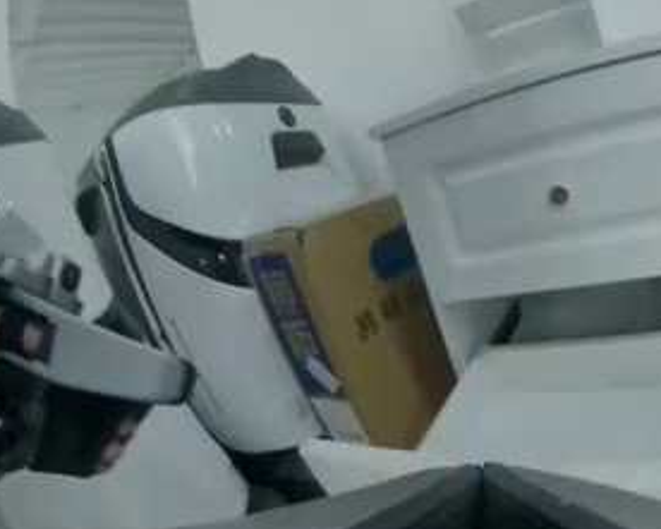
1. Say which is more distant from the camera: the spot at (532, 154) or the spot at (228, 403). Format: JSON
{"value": "spot at (228, 403)"}
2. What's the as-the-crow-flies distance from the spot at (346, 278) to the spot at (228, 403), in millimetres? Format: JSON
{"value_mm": 484}
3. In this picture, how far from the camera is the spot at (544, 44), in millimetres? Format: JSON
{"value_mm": 683}
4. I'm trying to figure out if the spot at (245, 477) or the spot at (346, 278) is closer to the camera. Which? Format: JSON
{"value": "spot at (346, 278)"}
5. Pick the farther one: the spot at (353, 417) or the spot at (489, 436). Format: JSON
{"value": "spot at (353, 417)"}
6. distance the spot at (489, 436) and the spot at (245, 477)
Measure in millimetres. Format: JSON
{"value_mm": 652}
